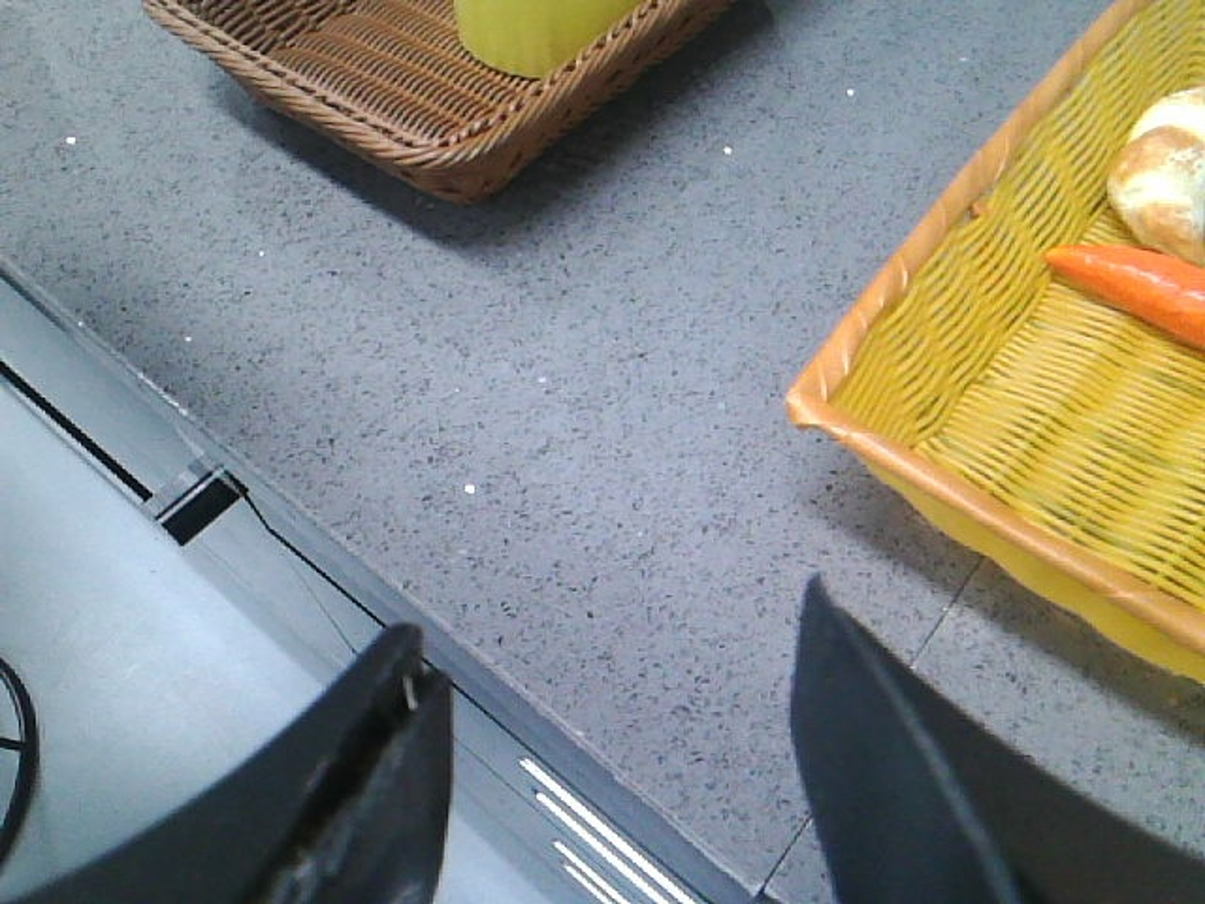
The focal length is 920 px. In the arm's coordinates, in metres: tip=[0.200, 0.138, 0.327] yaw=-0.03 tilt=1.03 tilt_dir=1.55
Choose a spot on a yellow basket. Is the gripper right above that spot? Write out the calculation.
Yellow basket: at (1036, 419)
Where the gripper would land: below the image
Error right in the image ≈ 0.165 m
Error up in the image ≈ 0.187 m
Image right, in the arm's axes = (cos(yaw), sin(yaw)) = (cos(-0.03), sin(-0.03)) = (1.000, -0.030)
Image up, in the arm's axes = (-sin(yaw), cos(yaw)) = (0.030, 1.000)
Move = error right * image right + error up * image up = 0.165 * (1.000, -0.030) + 0.187 * (0.030, 1.000) = (0.171, 0.182) m
New position = tip + move = (0.200, 0.138) + (0.171, 0.182) = (0.371, 0.320) m
Distance to move = sqrt(0.171^2 + 0.182^2) = 0.250 m
Lined up (within 0.02 m)? 0.250 >= 0.02, so no
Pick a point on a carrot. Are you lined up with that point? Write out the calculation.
Carrot: at (1156, 287)
Where the gripper would land: below the image
Error right in the image ≈ 0.221 m
Error up in the image ≈ 0.236 m
Image right, in the arm's axes = (cos(yaw), sin(yaw)) = (cos(-0.03), sin(-0.03)) = (1.000, -0.030)
Image up, in the arm's axes = (-sin(yaw), cos(yaw)) = (0.030, 1.000)
Move = error right * image right + error up * image up = 0.221 * (1.000, -0.030) + 0.236 * (0.030, 1.000) = (0.228, 0.229) m
New position = tip + move = (0.200, 0.138) + (0.228, 0.229) = (0.428, 0.367) m
Distance to move = sqrt(0.228^2 + 0.229^2) = 0.323 m
Lined up (within 0.02 m)? 0.323 >= 0.02, so no
